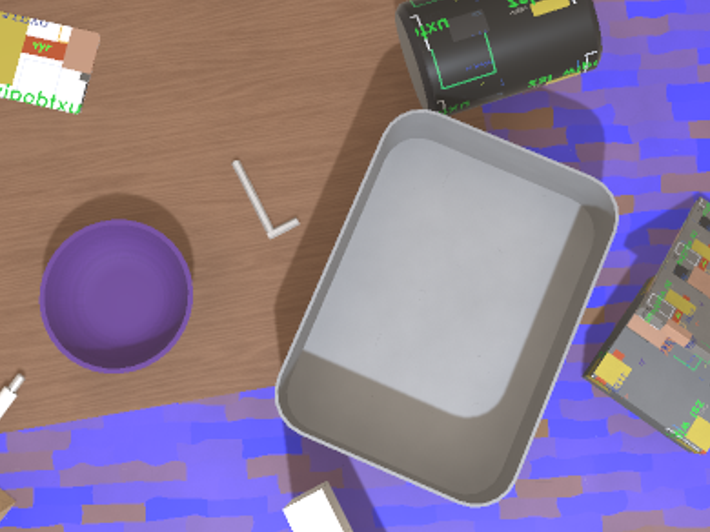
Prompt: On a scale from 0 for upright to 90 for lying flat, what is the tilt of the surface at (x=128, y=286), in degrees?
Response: 90

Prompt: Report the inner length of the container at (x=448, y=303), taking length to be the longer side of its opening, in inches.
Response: 7.6

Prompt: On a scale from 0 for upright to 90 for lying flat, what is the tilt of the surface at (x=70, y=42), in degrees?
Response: 90

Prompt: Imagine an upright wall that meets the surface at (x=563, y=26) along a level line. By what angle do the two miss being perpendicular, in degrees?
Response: 22

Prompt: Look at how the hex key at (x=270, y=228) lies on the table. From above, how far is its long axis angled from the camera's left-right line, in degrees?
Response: 63

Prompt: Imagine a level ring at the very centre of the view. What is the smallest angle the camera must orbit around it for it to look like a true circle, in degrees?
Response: 6

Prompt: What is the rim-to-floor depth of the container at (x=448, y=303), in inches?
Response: 3.1

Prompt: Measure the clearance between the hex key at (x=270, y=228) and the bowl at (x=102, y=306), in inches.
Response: 2.2

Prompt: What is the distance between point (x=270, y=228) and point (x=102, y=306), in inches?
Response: 4.5

